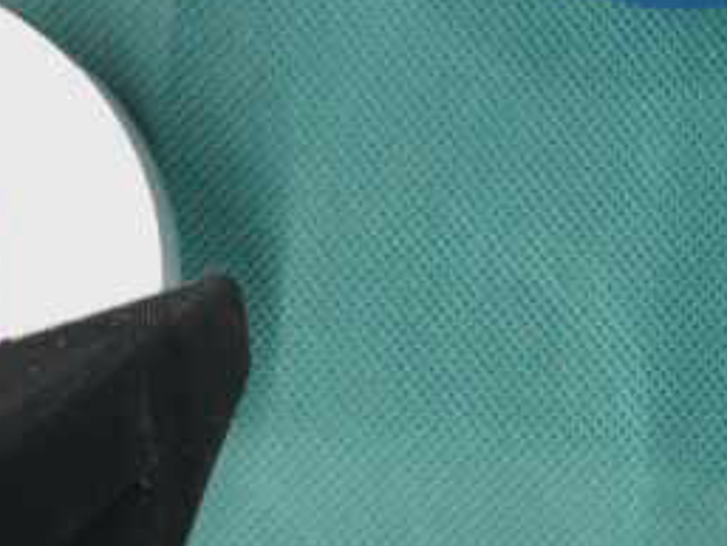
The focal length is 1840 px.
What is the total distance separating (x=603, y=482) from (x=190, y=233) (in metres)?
0.063

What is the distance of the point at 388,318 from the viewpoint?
0.786 feet

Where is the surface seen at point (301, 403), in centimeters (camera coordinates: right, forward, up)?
(-0.8, 24.0, -1.7)

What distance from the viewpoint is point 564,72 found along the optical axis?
0.786 feet

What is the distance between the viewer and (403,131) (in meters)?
0.240

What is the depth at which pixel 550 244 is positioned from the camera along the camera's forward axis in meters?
0.239

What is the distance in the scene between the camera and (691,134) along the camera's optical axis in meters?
0.239

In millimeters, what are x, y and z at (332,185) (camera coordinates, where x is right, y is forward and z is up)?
(-4, 240, 11)

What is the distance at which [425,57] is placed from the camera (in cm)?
24.0

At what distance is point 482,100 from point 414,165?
0.012 m

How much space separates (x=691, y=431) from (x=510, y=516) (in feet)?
0.086

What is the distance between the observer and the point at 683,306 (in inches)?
9.41

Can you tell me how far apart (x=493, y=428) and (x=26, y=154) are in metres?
0.068

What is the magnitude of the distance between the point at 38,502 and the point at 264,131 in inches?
5.14

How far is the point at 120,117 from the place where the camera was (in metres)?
0.225

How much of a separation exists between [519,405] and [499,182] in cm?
2.9

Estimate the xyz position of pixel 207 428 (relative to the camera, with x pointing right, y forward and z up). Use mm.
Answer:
(-12, 150, -12)

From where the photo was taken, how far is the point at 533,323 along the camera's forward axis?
0.785 feet
